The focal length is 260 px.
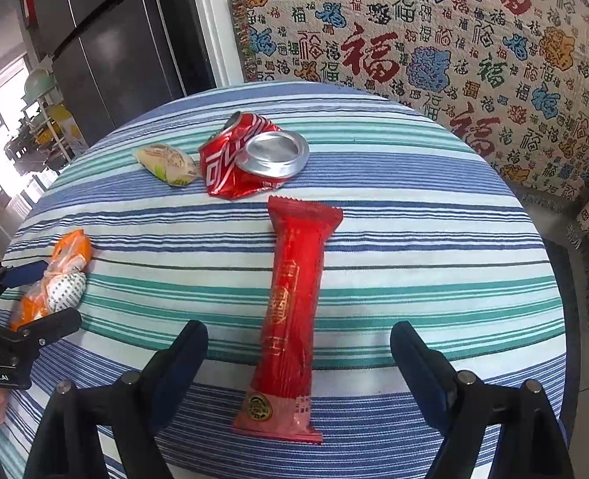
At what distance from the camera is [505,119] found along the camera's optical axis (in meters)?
0.371

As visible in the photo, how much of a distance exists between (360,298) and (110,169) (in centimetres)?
32.8

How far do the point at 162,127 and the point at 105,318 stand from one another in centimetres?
28.3

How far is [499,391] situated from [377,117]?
289 millimetres

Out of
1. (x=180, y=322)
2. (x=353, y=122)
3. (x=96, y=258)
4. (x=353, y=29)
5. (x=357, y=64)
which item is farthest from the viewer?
(x=357, y=64)

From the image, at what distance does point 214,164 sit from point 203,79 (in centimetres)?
48.4

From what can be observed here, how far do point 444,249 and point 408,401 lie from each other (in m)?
0.101

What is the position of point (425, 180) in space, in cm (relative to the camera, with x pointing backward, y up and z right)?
(-19.8, 5.0, 11.0)

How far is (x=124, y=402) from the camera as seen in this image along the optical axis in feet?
0.176

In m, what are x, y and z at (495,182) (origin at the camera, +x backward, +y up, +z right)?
(-0.194, 0.057, 0.193)

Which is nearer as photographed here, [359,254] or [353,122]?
[359,254]

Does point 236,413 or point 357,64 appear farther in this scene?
point 357,64

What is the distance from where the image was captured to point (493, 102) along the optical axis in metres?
0.362

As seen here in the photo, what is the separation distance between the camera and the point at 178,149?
21.3 cm

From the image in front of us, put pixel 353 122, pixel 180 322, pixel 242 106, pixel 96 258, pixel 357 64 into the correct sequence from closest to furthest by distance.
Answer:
pixel 180 322 < pixel 96 258 < pixel 353 122 < pixel 242 106 < pixel 357 64

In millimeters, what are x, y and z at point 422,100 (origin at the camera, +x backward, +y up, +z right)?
(-441, 290, 261)

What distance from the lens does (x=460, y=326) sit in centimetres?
12.2

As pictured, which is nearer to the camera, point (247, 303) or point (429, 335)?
point (429, 335)

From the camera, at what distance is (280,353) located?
10.0cm

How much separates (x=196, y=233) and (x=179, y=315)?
2.49 inches

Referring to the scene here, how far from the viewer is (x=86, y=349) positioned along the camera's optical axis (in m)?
0.127

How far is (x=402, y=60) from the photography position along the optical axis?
38.9cm

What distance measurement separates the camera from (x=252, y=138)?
0.204 m
